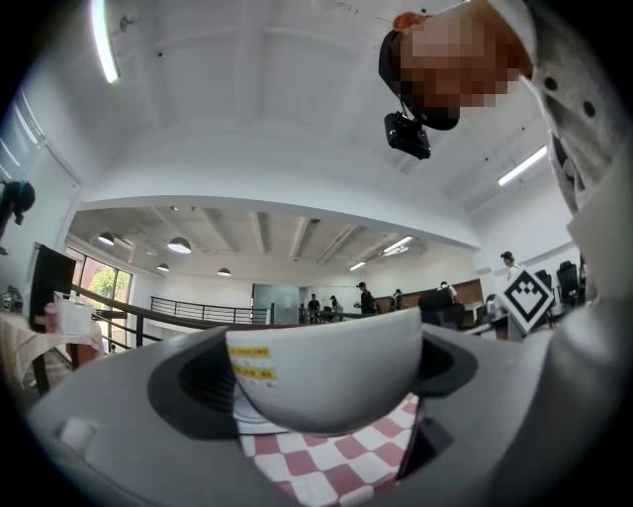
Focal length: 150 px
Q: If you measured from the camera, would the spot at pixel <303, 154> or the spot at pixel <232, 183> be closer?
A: The spot at pixel <232, 183>.
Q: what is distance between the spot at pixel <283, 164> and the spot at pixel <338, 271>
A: 5.62 metres.
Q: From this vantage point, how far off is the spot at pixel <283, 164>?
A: 1.67 metres.
